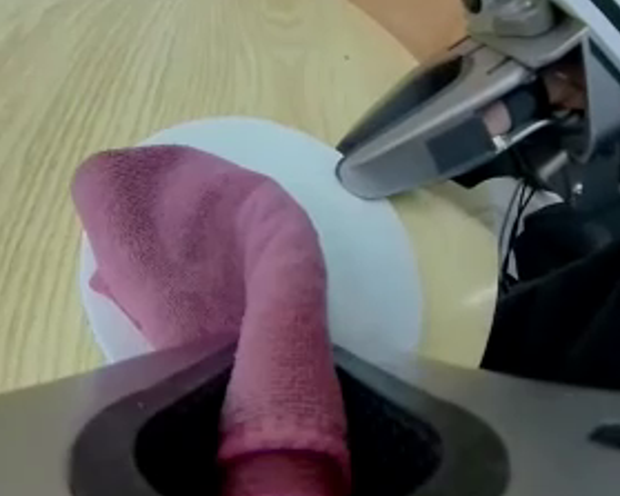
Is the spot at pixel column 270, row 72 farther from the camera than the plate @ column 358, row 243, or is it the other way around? The spot at pixel column 270, row 72.
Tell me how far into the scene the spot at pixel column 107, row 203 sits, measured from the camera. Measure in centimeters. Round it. Approximately 11 cm.
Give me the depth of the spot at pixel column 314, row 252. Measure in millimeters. Approximately 113 mm.
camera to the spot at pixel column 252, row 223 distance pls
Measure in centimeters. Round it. Approximately 12 cm.
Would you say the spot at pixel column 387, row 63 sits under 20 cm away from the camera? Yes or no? No.
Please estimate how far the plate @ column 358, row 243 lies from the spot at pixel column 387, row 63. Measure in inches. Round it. Approximately 10 in.
